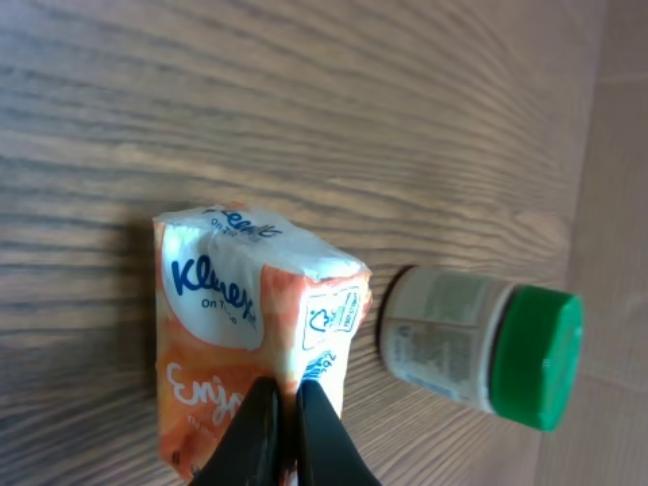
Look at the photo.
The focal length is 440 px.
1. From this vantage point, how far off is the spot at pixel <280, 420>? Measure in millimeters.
roughly 85mm
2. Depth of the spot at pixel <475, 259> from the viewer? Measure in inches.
roughly 13.3in
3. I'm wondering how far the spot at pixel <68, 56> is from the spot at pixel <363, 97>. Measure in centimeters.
roughly 13.0cm
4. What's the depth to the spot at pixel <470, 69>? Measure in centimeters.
roughly 28.8cm
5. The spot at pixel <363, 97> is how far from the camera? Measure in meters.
roughly 0.204m
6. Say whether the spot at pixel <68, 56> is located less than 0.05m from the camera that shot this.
no
